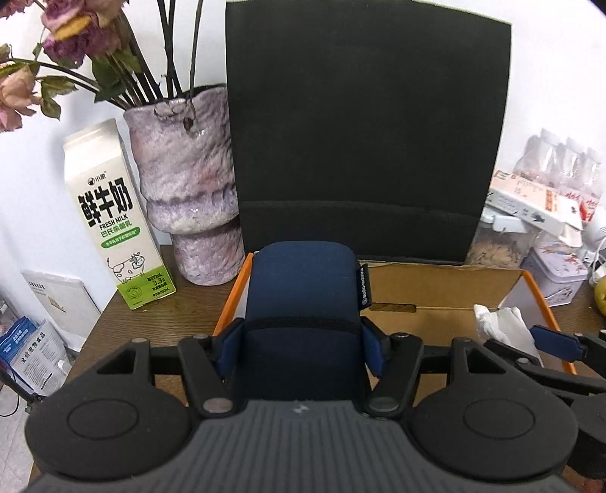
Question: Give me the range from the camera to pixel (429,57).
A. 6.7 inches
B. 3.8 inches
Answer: A.

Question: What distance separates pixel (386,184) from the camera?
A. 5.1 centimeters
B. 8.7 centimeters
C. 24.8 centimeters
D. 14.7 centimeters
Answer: C.

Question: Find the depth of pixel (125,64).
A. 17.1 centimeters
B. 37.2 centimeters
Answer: A.

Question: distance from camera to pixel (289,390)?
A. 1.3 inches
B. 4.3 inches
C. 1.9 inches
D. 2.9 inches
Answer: B.

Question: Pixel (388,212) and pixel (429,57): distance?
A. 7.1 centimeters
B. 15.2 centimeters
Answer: B.

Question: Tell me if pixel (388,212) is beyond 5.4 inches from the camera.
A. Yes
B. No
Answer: A.

